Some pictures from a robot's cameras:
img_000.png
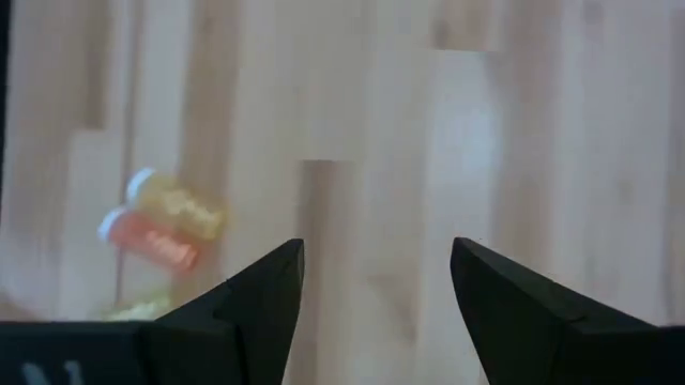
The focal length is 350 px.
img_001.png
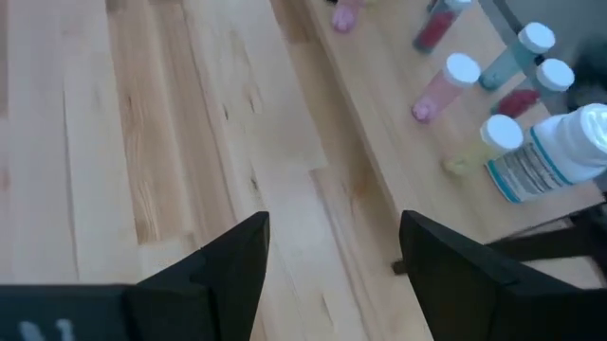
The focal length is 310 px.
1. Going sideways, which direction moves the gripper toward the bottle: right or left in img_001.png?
right
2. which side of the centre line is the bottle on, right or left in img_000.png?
left
